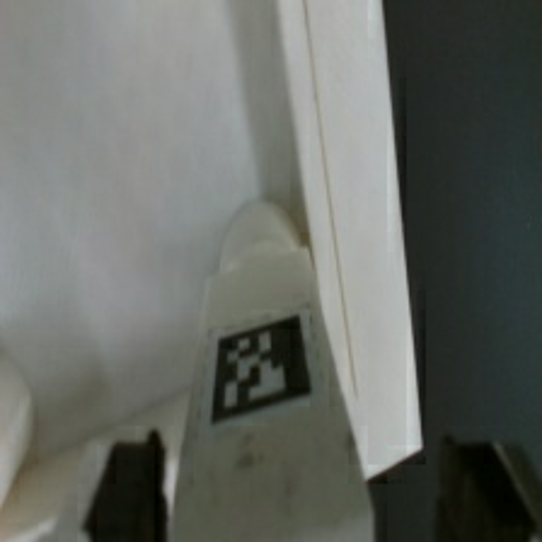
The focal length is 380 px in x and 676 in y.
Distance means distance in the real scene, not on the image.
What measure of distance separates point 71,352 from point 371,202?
12.2cm

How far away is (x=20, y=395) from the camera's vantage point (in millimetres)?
153

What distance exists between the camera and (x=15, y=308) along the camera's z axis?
0.493ft

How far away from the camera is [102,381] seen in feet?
0.52

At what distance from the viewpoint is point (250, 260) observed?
0.12 m

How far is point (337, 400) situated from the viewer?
0.07 meters

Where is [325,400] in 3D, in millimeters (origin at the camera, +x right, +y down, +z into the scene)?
(10, 15, 76)

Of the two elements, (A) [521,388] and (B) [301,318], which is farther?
(A) [521,388]

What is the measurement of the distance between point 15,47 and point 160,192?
5.5 centimetres

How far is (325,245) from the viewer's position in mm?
123

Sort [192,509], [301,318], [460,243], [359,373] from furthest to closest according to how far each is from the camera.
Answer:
[460,243], [359,373], [301,318], [192,509]

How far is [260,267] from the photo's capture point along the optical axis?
0.379 ft

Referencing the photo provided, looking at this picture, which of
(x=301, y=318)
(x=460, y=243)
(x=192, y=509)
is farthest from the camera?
(x=460, y=243)

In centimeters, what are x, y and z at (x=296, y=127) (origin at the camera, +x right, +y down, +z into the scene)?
(0.6, -2.4, 11.6)

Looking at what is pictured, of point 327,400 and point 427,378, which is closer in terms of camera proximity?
point 327,400

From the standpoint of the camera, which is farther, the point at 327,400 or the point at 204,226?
the point at 204,226

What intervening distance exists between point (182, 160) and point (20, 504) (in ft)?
0.33

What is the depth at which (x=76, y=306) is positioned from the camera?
151 millimetres

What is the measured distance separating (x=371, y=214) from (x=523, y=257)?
0.267 feet

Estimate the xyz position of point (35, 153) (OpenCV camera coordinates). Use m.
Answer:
(-0.087, -0.023, 0.139)

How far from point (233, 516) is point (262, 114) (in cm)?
9.4

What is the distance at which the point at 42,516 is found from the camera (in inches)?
5.71
